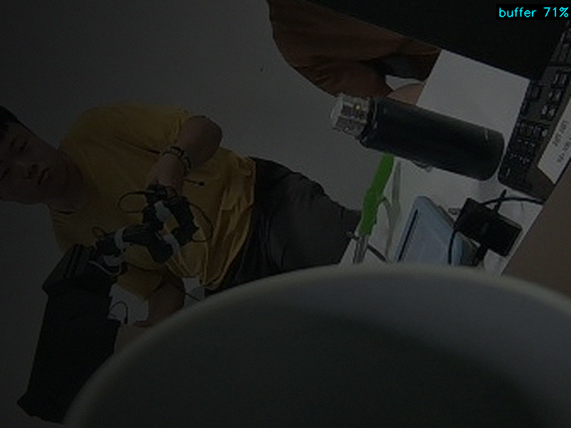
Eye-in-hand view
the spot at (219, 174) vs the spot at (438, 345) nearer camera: the spot at (438, 345)
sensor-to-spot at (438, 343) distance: 15.3 centimetres
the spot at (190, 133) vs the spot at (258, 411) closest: the spot at (258, 411)
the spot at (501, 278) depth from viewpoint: 14.3 centimetres
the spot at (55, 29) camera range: 256.0 centimetres
